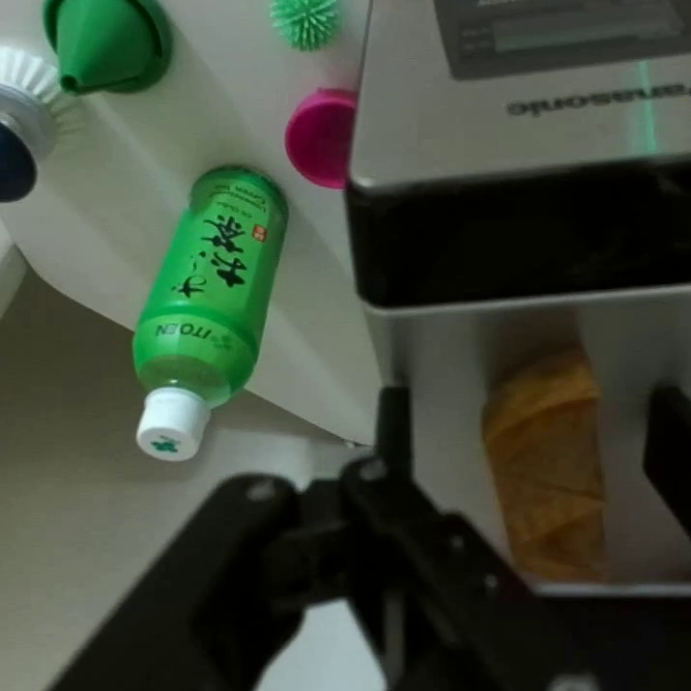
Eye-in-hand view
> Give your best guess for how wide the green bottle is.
6.4 centimetres
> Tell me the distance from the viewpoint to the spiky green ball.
38.9 centimetres
